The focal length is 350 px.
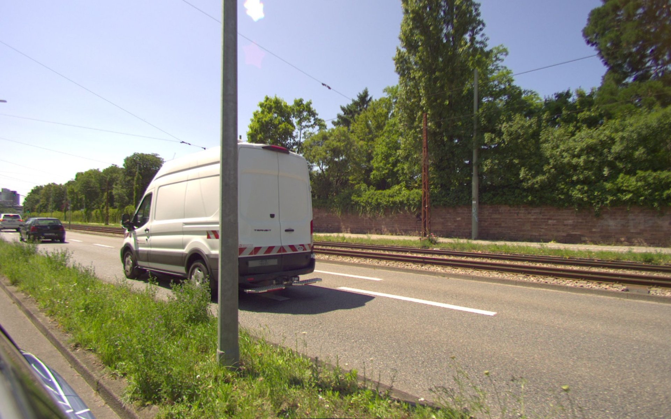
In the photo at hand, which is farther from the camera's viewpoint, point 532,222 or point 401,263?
point 532,222

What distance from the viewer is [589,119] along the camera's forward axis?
66.1 ft

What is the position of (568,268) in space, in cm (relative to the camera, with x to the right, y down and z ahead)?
(666, 164, 976)

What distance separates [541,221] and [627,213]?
12.0 feet

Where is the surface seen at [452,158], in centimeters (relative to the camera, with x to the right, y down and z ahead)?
(783, -308, 2231)

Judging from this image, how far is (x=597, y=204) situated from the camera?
57.1ft

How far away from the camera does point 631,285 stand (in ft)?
24.4

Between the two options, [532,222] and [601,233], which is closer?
[601,233]

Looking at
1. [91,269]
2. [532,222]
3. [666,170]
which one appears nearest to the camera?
[91,269]

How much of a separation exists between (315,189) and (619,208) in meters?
18.3

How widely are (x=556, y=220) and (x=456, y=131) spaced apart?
743cm

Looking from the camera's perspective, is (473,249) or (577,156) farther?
(577,156)

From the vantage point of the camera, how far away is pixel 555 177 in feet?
61.7

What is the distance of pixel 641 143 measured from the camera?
16526mm

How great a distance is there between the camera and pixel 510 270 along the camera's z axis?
928 cm

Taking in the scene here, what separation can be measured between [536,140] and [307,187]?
1913cm

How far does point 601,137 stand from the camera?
17.7 m

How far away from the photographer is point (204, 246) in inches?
234

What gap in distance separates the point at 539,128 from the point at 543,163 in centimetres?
231

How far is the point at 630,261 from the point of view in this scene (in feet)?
38.6

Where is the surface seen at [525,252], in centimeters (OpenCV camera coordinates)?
(816, 180, 1458)

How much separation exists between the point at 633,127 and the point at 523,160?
4812mm

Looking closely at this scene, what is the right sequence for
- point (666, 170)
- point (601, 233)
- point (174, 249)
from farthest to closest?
1. point (601, 233)
2. point (666, 170)
3. point (174, 249)
